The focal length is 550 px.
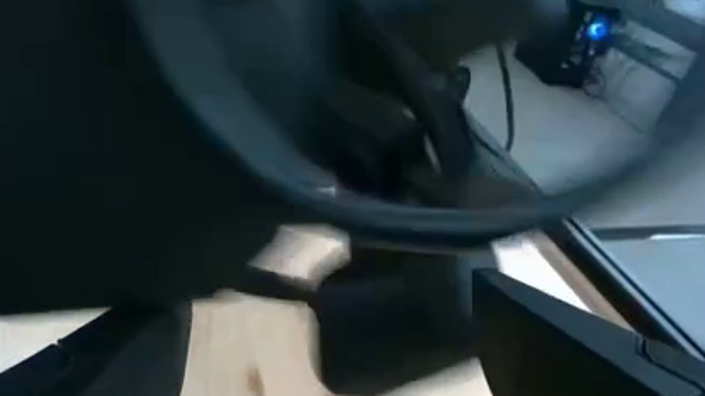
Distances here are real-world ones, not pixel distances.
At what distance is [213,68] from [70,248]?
3.2 cm

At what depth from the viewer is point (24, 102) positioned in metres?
0.07

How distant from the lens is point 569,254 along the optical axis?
0.47 m

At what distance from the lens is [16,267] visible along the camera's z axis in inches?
2.83

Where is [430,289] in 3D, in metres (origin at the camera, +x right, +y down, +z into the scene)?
(0.018, 0.022, 0.135)

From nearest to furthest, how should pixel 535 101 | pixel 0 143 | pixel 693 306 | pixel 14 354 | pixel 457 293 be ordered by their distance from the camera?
pixel 0 143 < pixel 457 293 < pixel 14 354 < pixel 693 306 < pixel 535 101

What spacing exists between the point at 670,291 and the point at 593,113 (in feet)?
4.90

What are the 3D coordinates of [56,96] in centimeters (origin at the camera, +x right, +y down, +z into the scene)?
(-3.8, -1.3, 6.7)

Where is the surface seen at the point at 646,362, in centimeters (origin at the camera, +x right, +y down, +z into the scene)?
(3.6, 2.0, 7.1)

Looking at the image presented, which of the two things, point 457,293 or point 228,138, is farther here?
point 457,293

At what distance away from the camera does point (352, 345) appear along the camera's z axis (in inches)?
5.67

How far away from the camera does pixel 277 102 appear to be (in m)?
0.08

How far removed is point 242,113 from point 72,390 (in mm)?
42

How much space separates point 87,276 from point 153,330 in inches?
0.50

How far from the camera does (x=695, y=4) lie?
3263 millimetres

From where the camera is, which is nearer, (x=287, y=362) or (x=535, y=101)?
(x=287, y=362)

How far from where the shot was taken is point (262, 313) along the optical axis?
13.38 inches

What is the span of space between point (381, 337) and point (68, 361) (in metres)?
0.09

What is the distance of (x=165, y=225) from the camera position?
3.09 inches

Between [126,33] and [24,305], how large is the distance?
41mm

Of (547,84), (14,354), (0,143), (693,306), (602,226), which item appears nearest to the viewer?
(0,143)

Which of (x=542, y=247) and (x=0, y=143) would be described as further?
(x=542, y=247)

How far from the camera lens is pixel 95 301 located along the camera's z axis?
79 mm
